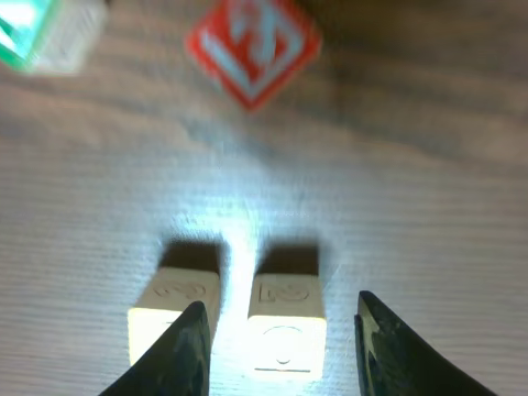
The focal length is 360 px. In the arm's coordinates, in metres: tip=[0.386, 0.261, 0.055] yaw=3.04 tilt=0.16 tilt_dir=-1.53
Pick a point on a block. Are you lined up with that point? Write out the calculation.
Block: pixel (287, 323)
Spot straight below the gripper: (276, 238)
Error right in the picture ≈ 0.004 m
Error up in the picture ≈ -0.024 m
Picture right, in the arm's axes = (cos(yaw), sin(yaw)) = (cos(3.04), sin(3.04)) = (-0.995, 0.101)
Picture up, in the arm's axes = (-sin(yaw), cos(yaw)) = (-0.101, -0.995)
Move = error right × picture right + error up × picture up = 0.004 × (-0.995, 0.101) + (-0.024) × (-0.101, -0.995) = (-0.002, 0.024) m
Target = tip + move = (0.386, 0.261) + (-0.002, 0.024) = (0.384, 0.285) m
Length of the move = √((-0.002)² + 0.024²) = 0.024 m
Lined up (within 0.02 m)? 0.024 ≥ 0.02, so no
